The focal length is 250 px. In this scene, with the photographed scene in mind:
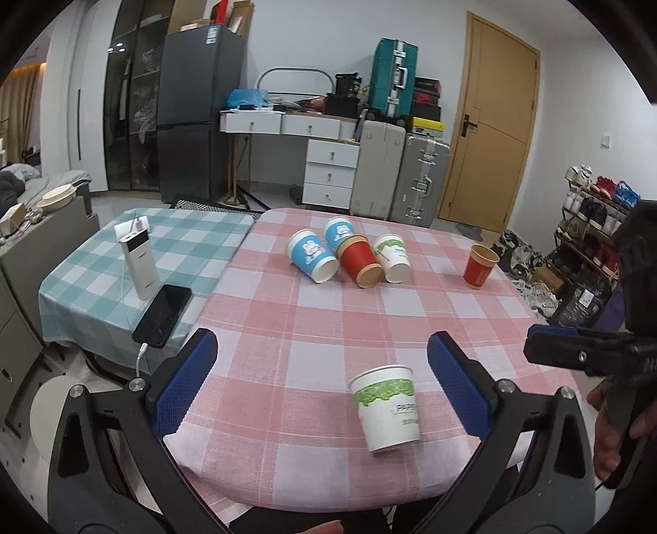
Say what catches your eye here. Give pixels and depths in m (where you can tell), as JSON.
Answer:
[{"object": "pink checked table", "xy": [328, 321], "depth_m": 0.389}, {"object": "red cup", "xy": [480, 266], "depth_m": 0.480}, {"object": "teal checked table", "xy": [122, 279], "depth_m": 0.504}, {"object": "green band", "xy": [386, 392]}, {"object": "white power bank", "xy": [139, 263], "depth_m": 0.435}, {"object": "black phone", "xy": [164, 315], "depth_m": 0.433}]

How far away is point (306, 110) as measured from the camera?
1652 mm

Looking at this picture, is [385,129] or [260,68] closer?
[385,129]

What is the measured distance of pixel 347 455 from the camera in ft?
0.689

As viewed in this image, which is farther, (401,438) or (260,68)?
(260,68)

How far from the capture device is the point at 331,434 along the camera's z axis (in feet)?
0.760

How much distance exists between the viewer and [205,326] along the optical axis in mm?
341

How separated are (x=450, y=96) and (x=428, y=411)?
2488 mm

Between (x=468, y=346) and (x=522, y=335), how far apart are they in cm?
16.7

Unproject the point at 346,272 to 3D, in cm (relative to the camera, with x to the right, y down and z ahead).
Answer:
(5.0, 2.7, 51.3)

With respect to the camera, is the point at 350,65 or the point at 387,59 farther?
the point at 350,65

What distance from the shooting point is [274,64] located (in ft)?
5.512

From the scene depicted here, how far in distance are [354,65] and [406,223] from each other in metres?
1.415

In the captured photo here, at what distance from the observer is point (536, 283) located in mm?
1289

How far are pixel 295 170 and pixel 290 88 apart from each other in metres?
0.767

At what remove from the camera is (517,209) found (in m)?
2.206

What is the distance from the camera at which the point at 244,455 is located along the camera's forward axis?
195 millimetres

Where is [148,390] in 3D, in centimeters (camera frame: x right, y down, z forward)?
(-6.7, 5.0, 7.0)
